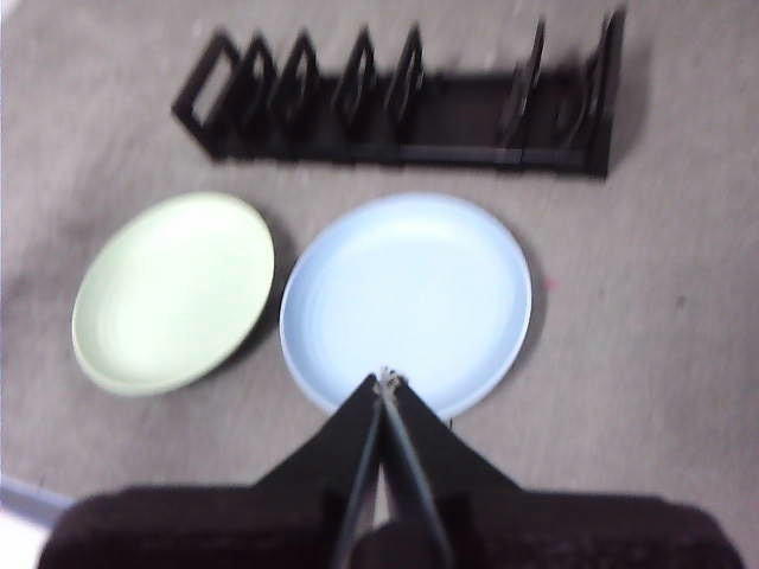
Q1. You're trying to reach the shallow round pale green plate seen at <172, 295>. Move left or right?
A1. left

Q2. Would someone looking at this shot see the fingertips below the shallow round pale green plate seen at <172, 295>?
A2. yes

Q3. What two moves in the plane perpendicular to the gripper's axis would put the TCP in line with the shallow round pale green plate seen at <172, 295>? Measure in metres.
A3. left: 0.203, down: 0.122

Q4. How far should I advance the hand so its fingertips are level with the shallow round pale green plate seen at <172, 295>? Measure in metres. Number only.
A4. 0.352

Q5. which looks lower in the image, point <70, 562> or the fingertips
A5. point <70, 562>

